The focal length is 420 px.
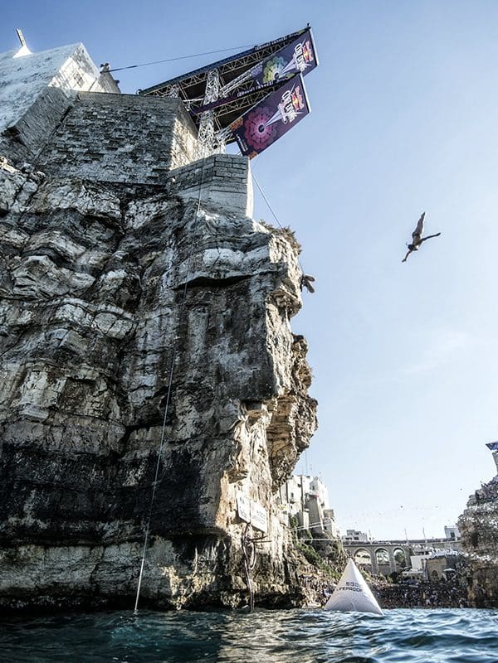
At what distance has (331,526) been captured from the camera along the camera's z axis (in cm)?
5238

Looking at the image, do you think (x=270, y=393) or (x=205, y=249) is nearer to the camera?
(x=270, y=393)

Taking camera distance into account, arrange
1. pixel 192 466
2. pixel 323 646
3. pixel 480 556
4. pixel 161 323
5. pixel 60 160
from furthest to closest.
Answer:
1. pixel 480 556
2. pixel 60 160
3. pixel 161 323
4. pixel 192 466
5. pixel 323 646

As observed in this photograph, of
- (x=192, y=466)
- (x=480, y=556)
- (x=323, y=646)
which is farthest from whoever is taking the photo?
(x=480, y=556)

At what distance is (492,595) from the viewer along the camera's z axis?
2172 cm

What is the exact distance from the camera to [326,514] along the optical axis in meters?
57.5

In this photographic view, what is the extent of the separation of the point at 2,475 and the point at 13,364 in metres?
1.87

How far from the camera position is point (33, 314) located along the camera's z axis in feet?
25.6

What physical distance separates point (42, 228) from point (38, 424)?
191 inches

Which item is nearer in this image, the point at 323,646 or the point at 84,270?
the point at 323,646

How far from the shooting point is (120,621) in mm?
4953

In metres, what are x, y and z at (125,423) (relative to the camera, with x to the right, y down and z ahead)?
(-2.13, 1.60, 7.22)

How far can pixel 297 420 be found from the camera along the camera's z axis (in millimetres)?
12141

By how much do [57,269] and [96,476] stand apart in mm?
4252

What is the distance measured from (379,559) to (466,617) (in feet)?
198

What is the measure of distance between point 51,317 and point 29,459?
262cm

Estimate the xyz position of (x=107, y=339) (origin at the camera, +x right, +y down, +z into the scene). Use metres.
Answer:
(-2.65, 0.15, 7.84)

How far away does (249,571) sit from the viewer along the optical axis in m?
6.92

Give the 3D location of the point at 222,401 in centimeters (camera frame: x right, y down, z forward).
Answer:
(-42, 113, 677)

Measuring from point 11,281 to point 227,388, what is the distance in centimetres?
493

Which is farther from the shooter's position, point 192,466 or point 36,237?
point 36,237

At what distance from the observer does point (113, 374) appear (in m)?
7.55

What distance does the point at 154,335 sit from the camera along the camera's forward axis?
793 centimetres
